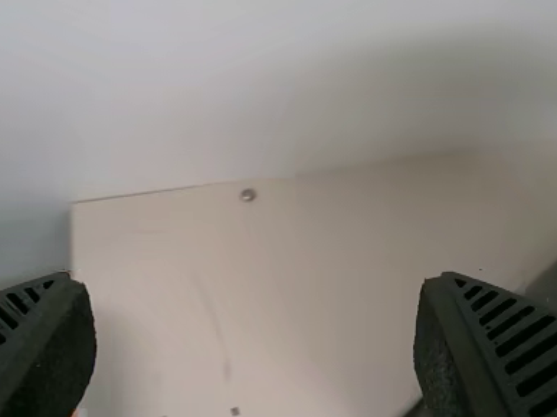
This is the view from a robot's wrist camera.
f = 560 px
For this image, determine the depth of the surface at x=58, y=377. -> It's about 10.2 cm away.
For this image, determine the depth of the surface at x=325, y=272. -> It's about 52.1 cm away.
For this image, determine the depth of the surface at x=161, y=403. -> It's about 45.7 cm away.
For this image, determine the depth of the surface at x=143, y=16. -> It's about 39.2 cm away.
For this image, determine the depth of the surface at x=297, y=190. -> It's about 56.7 cm away.
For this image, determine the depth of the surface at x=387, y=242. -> It's about 53.8 cm away.
